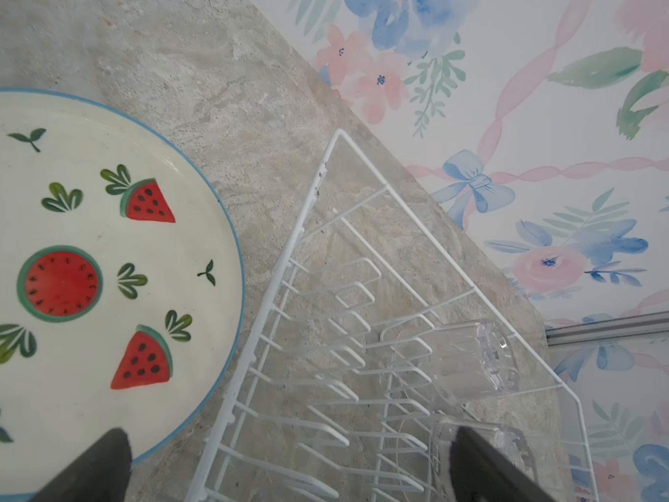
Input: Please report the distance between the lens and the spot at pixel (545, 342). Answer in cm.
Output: approximately 82.1 cm
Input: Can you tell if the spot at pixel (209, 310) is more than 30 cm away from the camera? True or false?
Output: false
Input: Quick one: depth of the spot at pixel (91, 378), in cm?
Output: approximately 16.6 cm
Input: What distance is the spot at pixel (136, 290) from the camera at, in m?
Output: approximately 0.196 m
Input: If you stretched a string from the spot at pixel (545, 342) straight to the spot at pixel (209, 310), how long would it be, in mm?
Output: approximately 833 mm
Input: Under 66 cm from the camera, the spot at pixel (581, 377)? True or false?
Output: false
